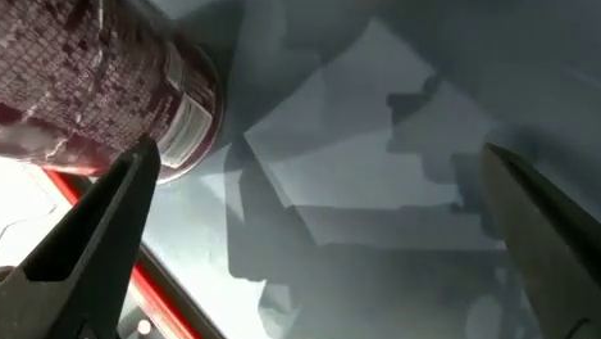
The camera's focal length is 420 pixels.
As far as I can tell, the point at [259, 188] is 186 mm from the camera.
The picture puts the point at [105, 3] at a depth of 85 mm.
The point at [335, 157] has a depth from the camera of 186 mm.
